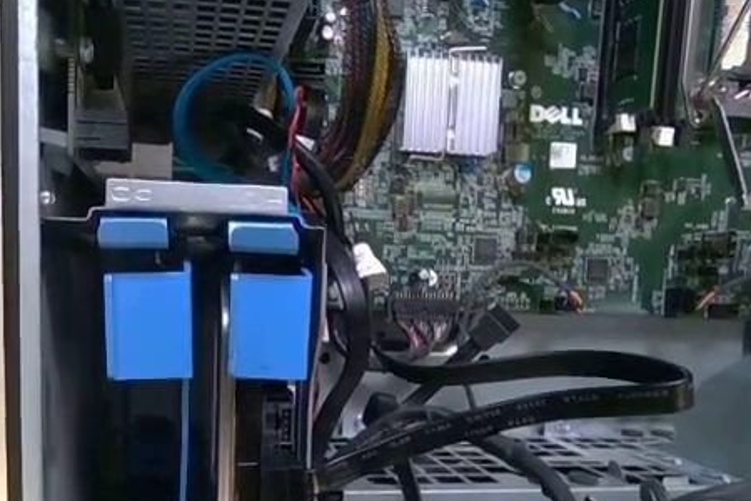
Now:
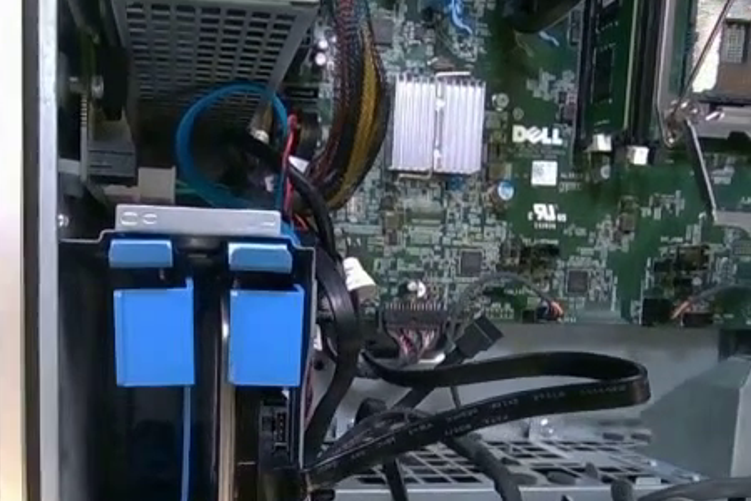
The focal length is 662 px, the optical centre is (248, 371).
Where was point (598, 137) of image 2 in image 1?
[621, 117]
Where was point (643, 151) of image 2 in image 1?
[669, 131]
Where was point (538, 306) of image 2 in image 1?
[556, 296]
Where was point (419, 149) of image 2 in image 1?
[432, 129]
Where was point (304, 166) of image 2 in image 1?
[311, 144]
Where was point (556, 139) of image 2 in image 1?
[576, 119]
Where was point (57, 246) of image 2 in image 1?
[40, 222]
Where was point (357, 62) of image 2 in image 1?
[369, 30]
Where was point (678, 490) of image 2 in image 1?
[713, 492]
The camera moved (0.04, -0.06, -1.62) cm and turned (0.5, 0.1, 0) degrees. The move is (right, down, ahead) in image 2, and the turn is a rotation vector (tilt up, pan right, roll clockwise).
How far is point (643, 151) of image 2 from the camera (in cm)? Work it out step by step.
In image 1: (669, 131)
Lens distortion: small
Without the rotation = (669, 131) rotated by (-0.5, -0.1, 0) degrees = (666, 138)
Disparity in x = 666 - 643 = 23 px
Pixels from centre = 666 - 248 = 418 px
Depth = (focal length · move right - pixels from centre · move ahead) / disparity = (662 · 0.04 - 418 · (-1.62)) / 23 = (26.48 - (-677.16)) / 23 = 703.64 / 23 = 30.6 cm
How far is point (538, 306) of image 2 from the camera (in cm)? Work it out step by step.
In image 1: (556, 296)
Lens distortion: small
Without the rotation = (556, 296) rotated by (-0.5, -0.1, 0) degrees = (554, 302)
Disparity in x = 554 - 538 = 16 px
Pixels from centre = 554 - 248 = 306 px
Depth = (focal length · move right - pixels from centre · move ahead) / disparity = (662 · 0.04 - 306 · (-1.62)) / 16 = (26.48 - (-495.72)) / 16 = 522.2 / 16 = 32.6 cm
